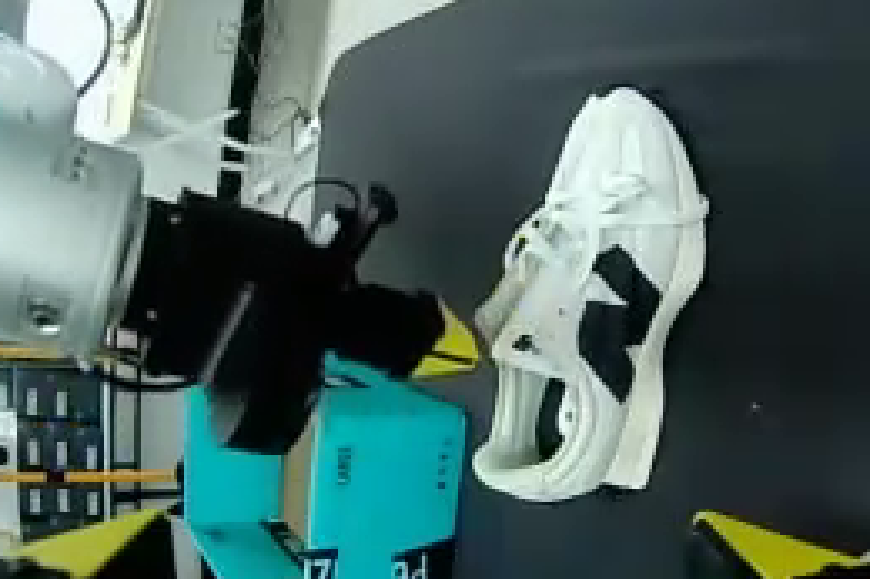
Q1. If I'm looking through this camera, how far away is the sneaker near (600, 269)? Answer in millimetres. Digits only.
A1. 441

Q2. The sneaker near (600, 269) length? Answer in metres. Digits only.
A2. 0.280

